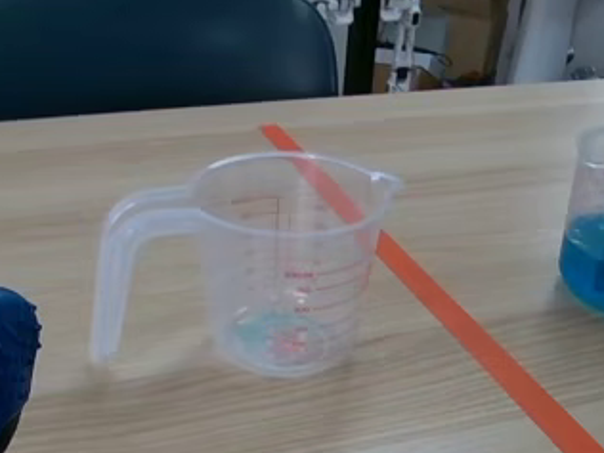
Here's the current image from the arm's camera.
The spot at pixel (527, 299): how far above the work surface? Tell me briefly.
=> Relative to the work surface, the height of the spot at pixel (527, 299) is 0.0 centimetres.
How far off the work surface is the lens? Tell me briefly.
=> The lens's height over the work surface is 22.4 centimetres.
